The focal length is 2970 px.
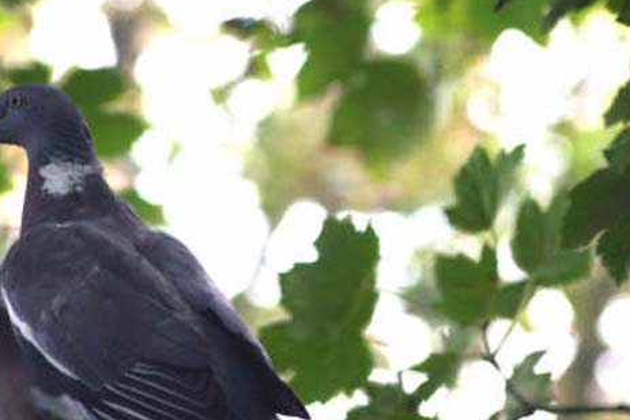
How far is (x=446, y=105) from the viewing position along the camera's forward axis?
34.3 ft

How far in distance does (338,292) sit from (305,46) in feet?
7.65

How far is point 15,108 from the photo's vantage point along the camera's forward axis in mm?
9221

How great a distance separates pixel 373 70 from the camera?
9.12 metres

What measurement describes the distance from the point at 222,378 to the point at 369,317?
0.43 m

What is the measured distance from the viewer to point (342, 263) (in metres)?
6.38

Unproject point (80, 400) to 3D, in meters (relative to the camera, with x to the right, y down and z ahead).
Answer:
(-0.56, 0.46, 7.16)

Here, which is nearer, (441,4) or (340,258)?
(340,258)

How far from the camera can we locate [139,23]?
2640 centimetres

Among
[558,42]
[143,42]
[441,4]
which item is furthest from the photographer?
[143,42]

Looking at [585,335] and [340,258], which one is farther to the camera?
[585,335]

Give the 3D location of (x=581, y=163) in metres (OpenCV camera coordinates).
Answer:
(1.84, -0.32, 20.55)

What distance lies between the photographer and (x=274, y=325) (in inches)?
265

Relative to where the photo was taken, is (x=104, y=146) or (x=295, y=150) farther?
(x=295, y=150)

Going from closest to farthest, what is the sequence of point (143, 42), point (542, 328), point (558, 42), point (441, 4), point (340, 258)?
1. point (340, 258)
2. point (441, 4)
3. point (558, 42)
4. point (542, 328)
5. point (143, 42)

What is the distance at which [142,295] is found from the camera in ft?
24.0

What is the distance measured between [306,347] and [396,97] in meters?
2.81

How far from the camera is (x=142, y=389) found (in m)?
6.88

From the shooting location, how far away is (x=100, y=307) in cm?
736

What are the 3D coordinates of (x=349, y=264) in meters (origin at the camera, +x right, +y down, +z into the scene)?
(0.07, 0.12, 6.38)

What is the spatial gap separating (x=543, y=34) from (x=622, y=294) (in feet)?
60.6

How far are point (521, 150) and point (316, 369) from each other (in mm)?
678

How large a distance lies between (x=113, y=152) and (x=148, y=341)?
2.20m
